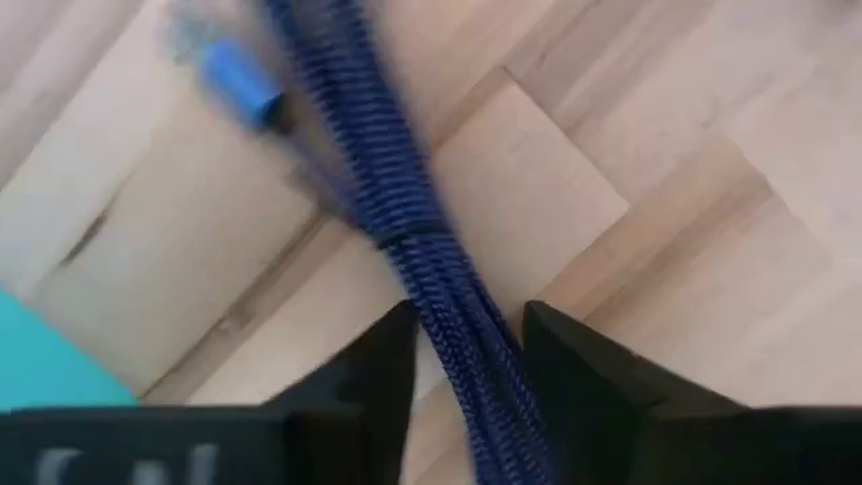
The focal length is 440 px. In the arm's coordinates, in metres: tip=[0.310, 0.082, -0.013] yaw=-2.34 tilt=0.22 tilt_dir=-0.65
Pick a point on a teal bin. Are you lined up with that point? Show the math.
Teal bin: at (51, 377)
Where the gripper would land: (474, 322)
Gap right in the picture ≈ -0.103 m
Gap up in the picture ≈ -0.012 m
Picture right, in the arm's axes = (cos(yaw), sin(yaw)) = (cos(-2.34), sin(-2.34)) = (-0.696, -0.718)
Picture up, in the arm's axes = (-sin(yaw), cos(yaw)) = (0.718, -0.696)
Move = gap right × picture right + gap up × picture up = -0.103 × (-0.696, -0.718) + (-0.012) × (0.718, -0.696) = (0.063, 0.082) m
Target = tip + move = (0.310, 0.082) + (0.063, 0.082) = (0.373, 0.164) m
Distance to move = √(0.063² + 0.082²) = 0.103 m
Lined up (within 0.02 m)? 0.103 ≥ 0.02, so no
